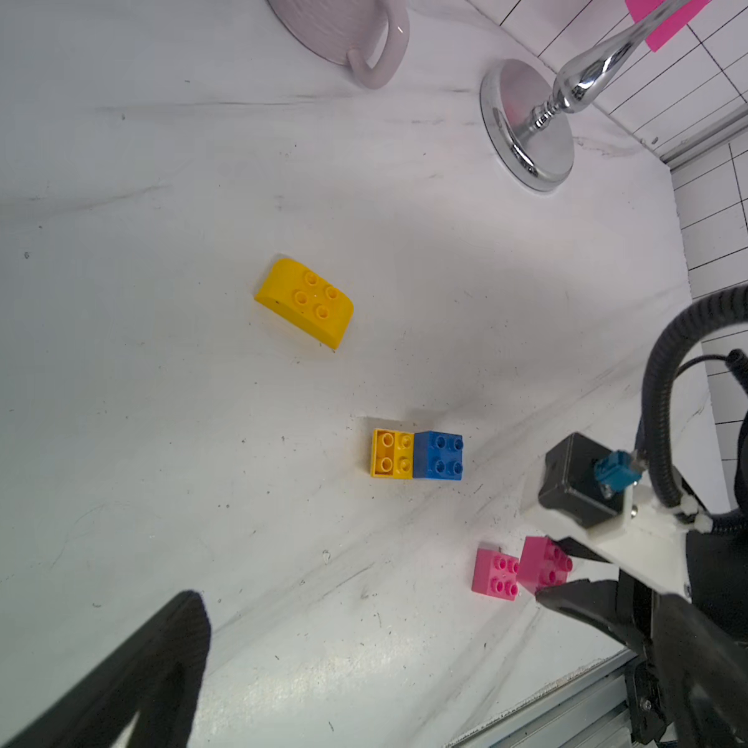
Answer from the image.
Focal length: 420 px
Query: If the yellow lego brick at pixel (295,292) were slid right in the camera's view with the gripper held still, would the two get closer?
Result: Yes.
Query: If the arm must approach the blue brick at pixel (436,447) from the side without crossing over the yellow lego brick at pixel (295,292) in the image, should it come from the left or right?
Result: Right.
